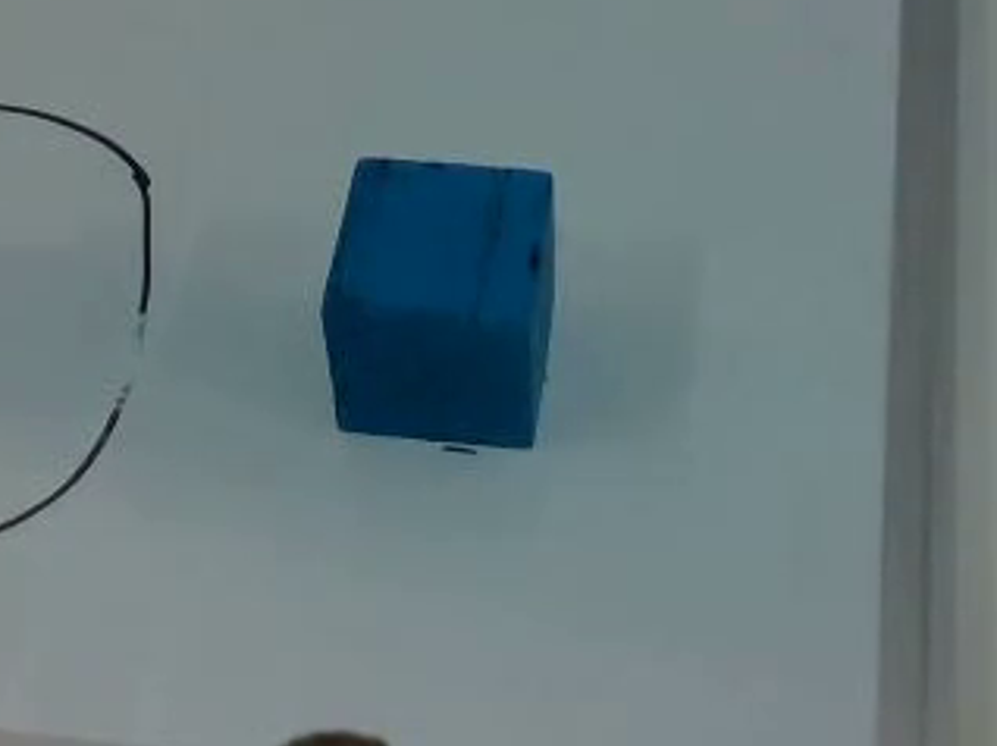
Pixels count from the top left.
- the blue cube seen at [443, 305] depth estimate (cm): 43.5
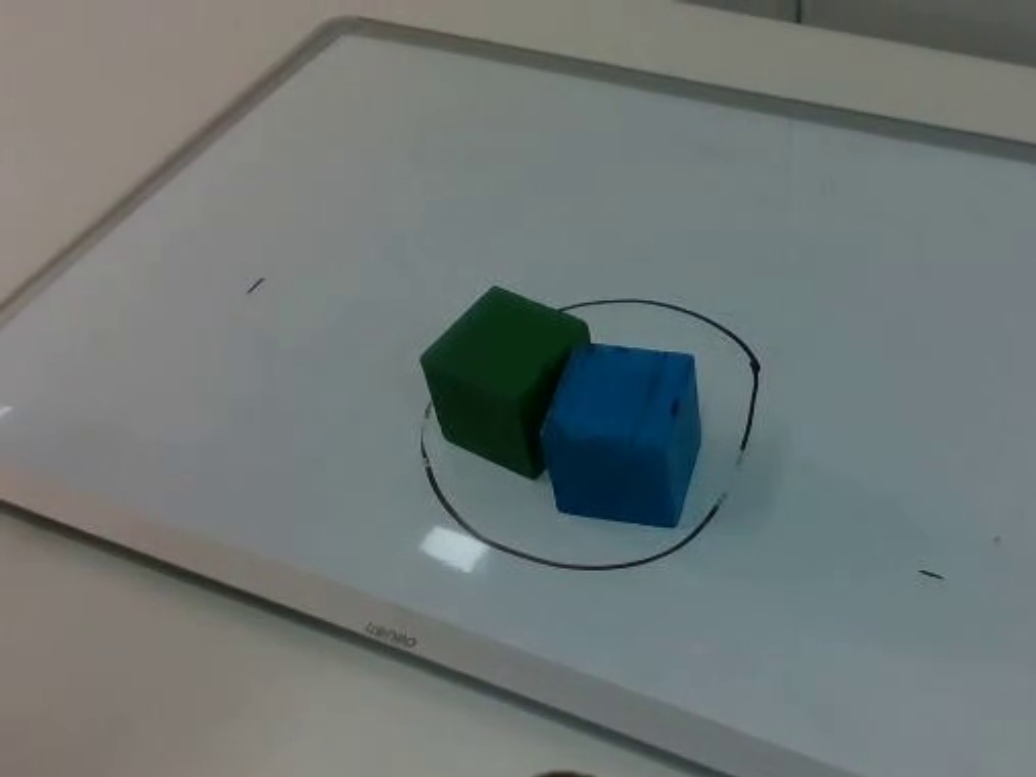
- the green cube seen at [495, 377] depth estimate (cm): 48.3
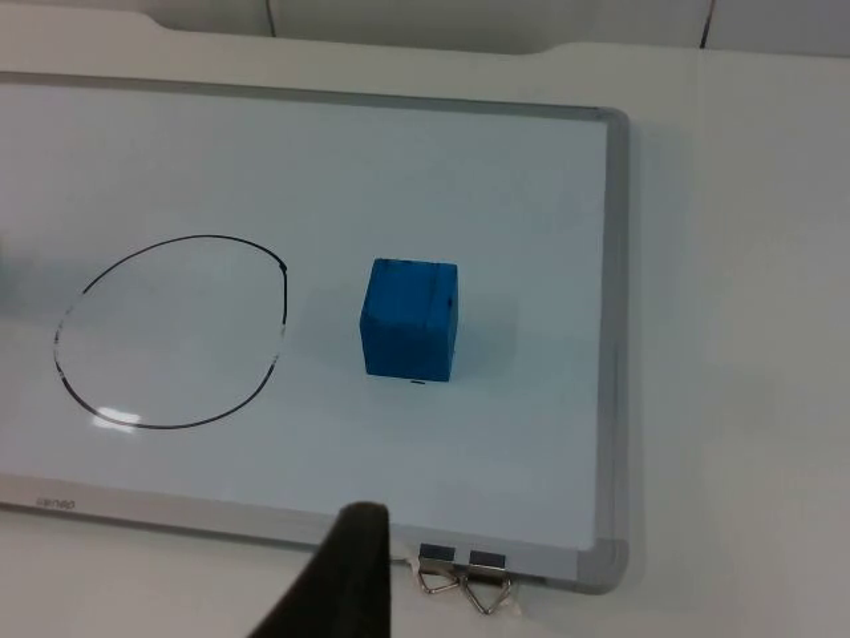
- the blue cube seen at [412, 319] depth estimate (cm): 43.5
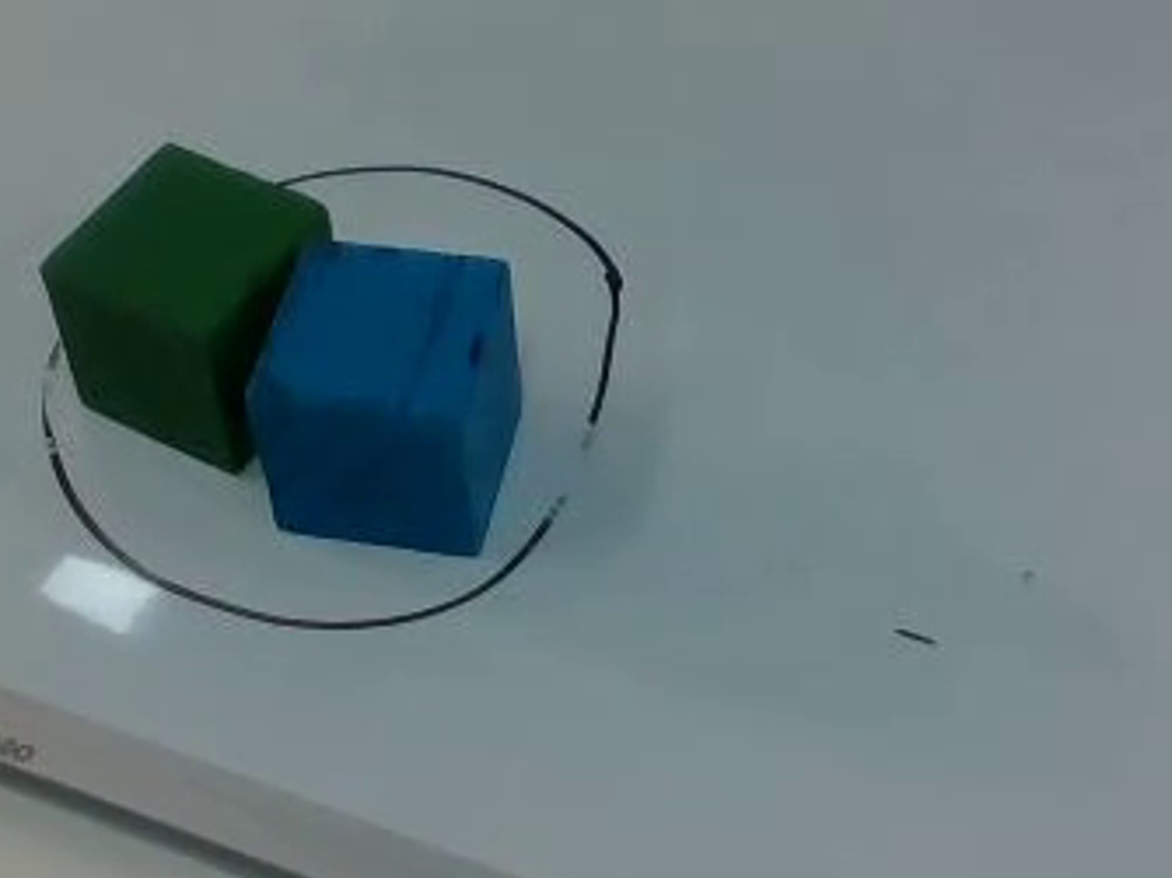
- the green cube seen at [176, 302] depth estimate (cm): 48.1
